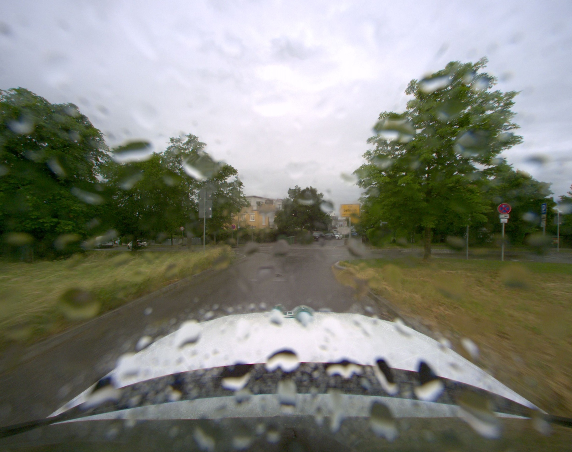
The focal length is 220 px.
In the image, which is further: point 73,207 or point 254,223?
point 254,223

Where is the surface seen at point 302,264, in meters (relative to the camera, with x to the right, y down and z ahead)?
(0.80, 1.83, 10.57)

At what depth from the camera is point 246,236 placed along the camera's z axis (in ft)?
115

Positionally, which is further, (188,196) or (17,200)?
(188,196)

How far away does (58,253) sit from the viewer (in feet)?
51.7

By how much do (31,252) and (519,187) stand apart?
35168 mm

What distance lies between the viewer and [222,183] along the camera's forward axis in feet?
70.8

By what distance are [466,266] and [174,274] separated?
11139 mm

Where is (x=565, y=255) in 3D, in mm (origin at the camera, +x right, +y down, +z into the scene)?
(21122, 2240, 16433)

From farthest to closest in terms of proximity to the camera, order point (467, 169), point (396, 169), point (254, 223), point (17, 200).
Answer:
1. point (254, 223)
2. point (17, 200)
3. point (396, 169)
4. point (467, 169)

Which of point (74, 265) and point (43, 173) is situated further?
point (43, 173)

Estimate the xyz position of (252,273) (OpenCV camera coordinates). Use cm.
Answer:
(-121, 170, 798)

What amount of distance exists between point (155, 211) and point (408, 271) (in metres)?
22.7

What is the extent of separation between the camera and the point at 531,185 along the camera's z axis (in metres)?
16.8

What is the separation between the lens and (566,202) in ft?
76.6

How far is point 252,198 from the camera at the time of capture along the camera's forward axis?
44455 millimetres

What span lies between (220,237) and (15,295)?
3439 centimetres

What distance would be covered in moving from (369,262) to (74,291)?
36.7 feet

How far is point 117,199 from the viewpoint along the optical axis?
20.2 meters

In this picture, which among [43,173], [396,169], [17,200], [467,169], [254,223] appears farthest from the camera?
[254,223]

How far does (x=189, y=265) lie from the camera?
23.9 feet

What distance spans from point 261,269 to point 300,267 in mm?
1714

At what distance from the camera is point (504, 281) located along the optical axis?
20.8ft
